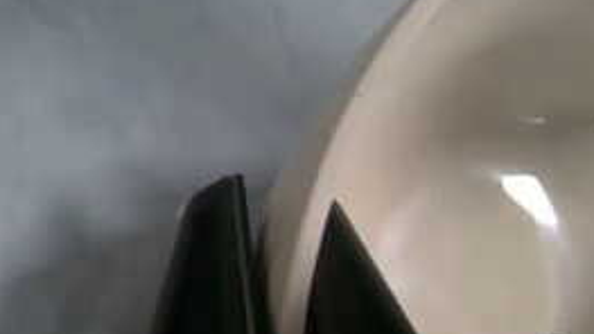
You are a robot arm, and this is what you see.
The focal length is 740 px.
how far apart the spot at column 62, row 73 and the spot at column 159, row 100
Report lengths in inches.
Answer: 3.6 inches.
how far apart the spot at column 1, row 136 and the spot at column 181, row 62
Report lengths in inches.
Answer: 7.1 inches.
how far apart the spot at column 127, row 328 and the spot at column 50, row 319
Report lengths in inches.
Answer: 2.8 inches.
